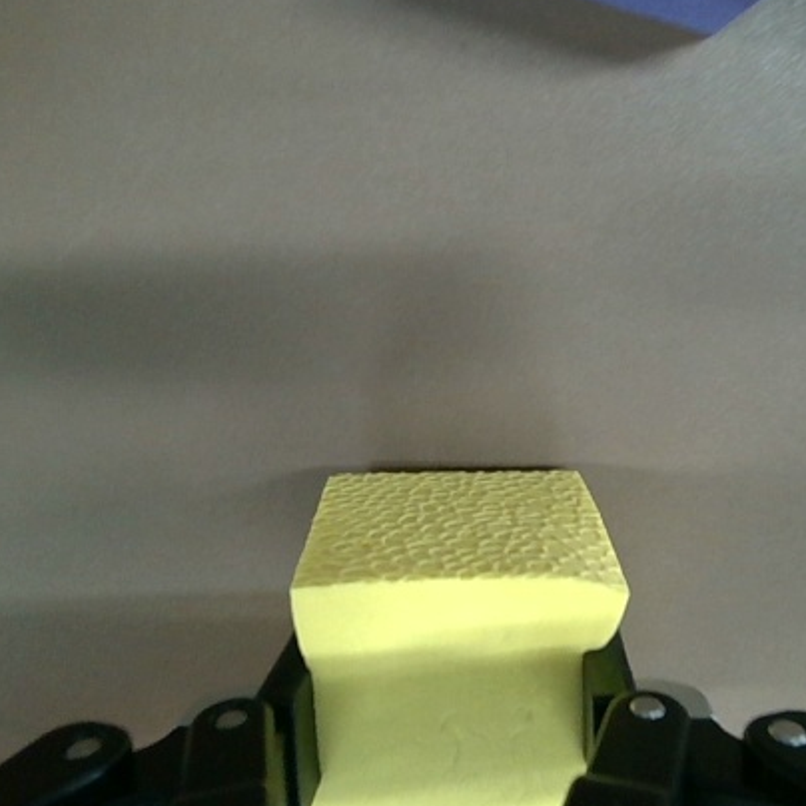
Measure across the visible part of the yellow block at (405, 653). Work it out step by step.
Real span ≈ 4.5 cm
Edges: (304, 653), (581, 653)
Span in pixels = 581 − 304 = 277 px
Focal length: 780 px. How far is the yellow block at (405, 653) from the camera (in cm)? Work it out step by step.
Distance = focal length × real span ÷ span in pixels = 780 × 4.5 ÷ 277 = 12.7 cm
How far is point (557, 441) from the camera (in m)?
0.194
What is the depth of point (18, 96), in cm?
17.5
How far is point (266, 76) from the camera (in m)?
0.172
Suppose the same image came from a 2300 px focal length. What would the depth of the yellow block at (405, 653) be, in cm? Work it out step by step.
Distance = focal length × real span ÷ span in pixels = 2300 × 4.5 ÷ 277 = 37.4 cm
